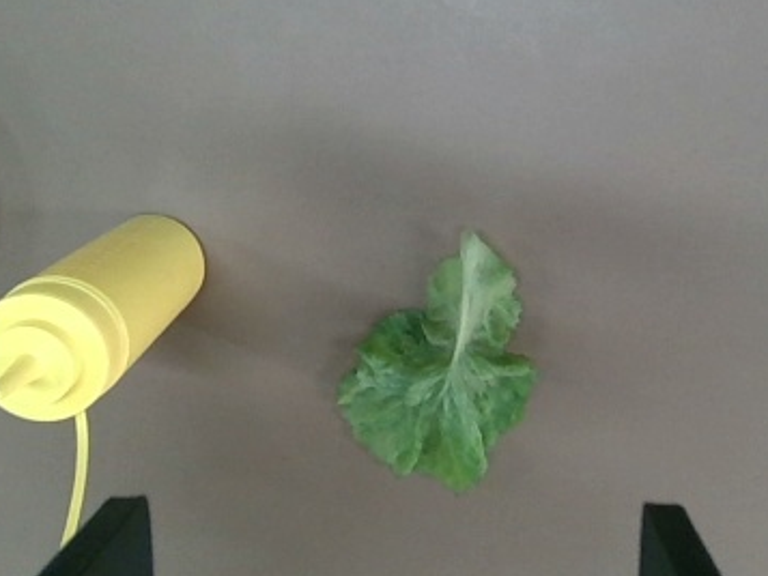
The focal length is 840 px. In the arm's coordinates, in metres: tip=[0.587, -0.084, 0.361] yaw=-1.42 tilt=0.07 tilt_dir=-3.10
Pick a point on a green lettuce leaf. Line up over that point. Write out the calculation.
Green lettuce leaf: pixel (437, 387)
Where the gripper would land: (439, 208)
Error right in the image: about -0.004 m
Error up in the image: about -0.112 m
Image right, in the arm's axes = (cos(yaw), sin(yaw)) = (cos(-1.42), sin(-1.42)) = (0.150, -0.989)
Image up, in the arm's axes = (-sin(yaw), cos(yaw)) = (0.989, 0.150)
Move = error right * image right + error up * image up = -0.004 * (0.150, -0.989) + (-0.112) * (0.989, 0.150) = (-0.111, -0.013) m
Goal = tip + move = (0.587, -0.084) + (-0.111, -0.013) = (0.476, -0.097) m
Length of the move = sqrt((-0.111)^2 + (-0.013)^2) = 0.112 m
Lined up before moving (within 0.02 m)? 0.112 >= 0.02, so no
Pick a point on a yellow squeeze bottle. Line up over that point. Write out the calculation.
Yellow squeeze bottle: pixel (63, 334)
Where the gripper would land: (439, 208)
Error right in the image: about -0.165 m
Error up in the image: about -0.026 m
Image right, in the arm's axes = (cos(yaw), sin(yaw)) = (cos(-1.42), sin(-1.42)) = (0.150, -0.989)
Image up, in the arm's axes = (-sin(yaw), cos(yaw)) = (0.989, 0.150)
Move = error right * image right + error up * image up = -0.165 * (0.150, -0.989) + (-0.026) * (0.989, 0.150) = (-0.050, 0.159) m
Goal = tip + move = (0.587, -0.084) + (-0.050, 0.159) = (0.537, 0.075) m
Length of the move = sqrt((-0.050)^2 + 0.159^2) = 0.167 m
Lined up before moving (within 0.02 m)? 0.167 >= 0.02, so no
